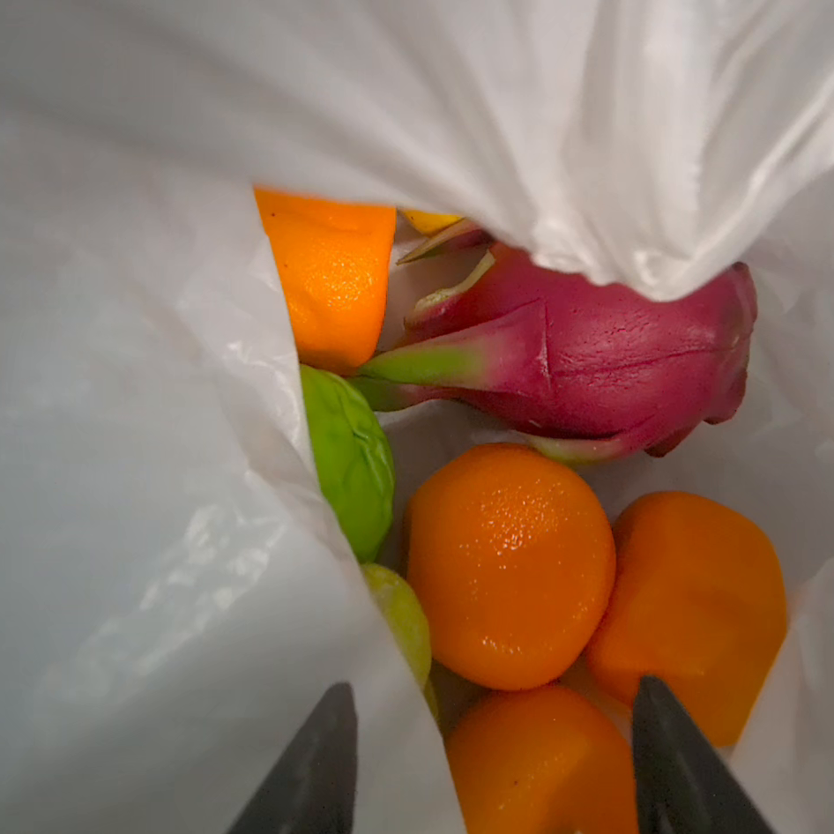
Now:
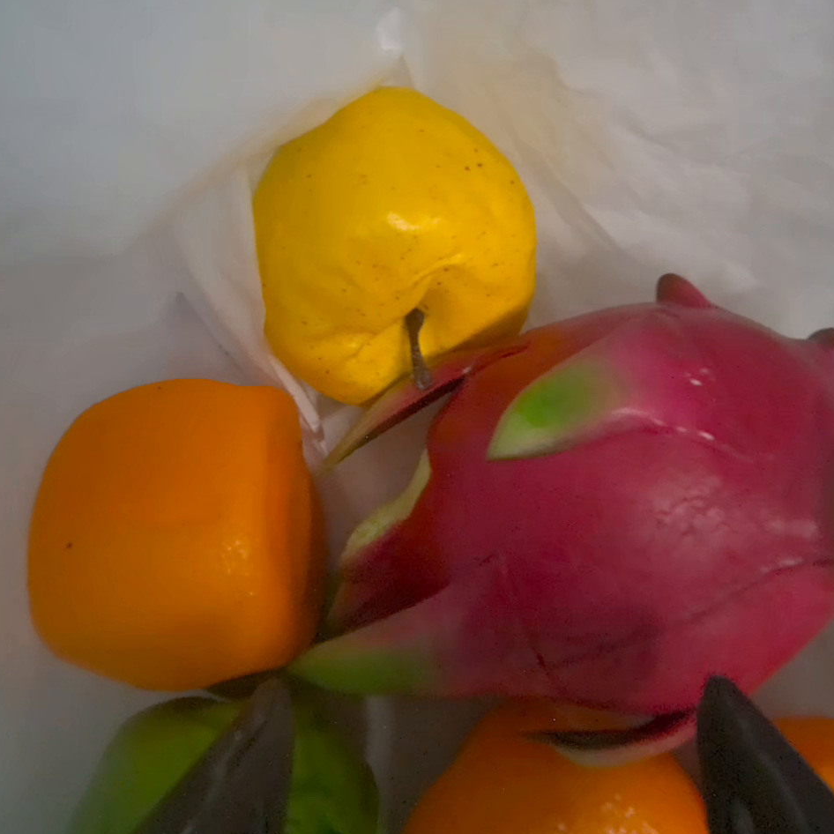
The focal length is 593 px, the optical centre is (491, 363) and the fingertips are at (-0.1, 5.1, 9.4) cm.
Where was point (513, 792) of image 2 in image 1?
[499, 464]
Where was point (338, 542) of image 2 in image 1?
[404, 309]
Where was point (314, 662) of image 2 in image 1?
[384, 360]
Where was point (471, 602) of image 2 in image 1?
[517, 325]
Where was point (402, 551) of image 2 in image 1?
[462, 306]
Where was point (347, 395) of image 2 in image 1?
[423, 230]
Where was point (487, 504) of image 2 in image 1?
[536, 274]
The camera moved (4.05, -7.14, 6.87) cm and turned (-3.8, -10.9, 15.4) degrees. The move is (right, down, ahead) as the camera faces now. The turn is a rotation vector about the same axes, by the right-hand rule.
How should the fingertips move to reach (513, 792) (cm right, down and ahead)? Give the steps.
Match in image 1: (499, 464)
Lens distortion: small
Corrected for the turn = (499, 464) rotated by (3.8, 10.9, -15.4) degrees = (634, 405)
Parallax in y = 405 - 792 = -387 px
Pixels from centre = 405 - 363 = 42 px
Depth = (focal length * move down - pixels from centre * move ahead) / parallax = (593 * (-7.14) - 42 * 6.87) / (-387) = (-4234.02 - 288.54) / (-387) = -4522.56 / (-387) = 11.7 cm
Right of the camera ~ 0.5 cm
Down from the camera ~ 7.9 cm
Offset = (right, down, depth) - fingertips = (0.5, 7.9, 11.7) - (-0.1, 5.1, 9.4) = (0.6, 2.8, 2.3) cm
Would closing now pinch that exact spot? no
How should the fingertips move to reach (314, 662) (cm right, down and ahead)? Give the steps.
Match in image 1: (384, 360)
Lens distortion: small
Corrected for the turn = (384, 360) rotated by (3.8, 10.9, -15.4) degrees = (494, 334)
Parallax in y = 334 - 662 = -328 px
Pixels from centre = 334 - 363 = -29 px
Depth = (focal length * move down - pixels from centre * move ahead) / parallax = (593 * (-7.14) - (-29) * 6.87) / (-328) = (-4234.02 - (-199.23)) / (-328) = -4034.79 / (-328) = 12.3 cm
Right of the camera ~ -3.6 cm
Down from the camera ~ 5.7 cm
Offset = (right, down, depth) - fingertips = (-3.6, 5.7, 12.3) - (-0.1, 5.1, 9.4) = (-3.5, 0.6, 2.9) cm
Would closing now pinch that exact spot? no
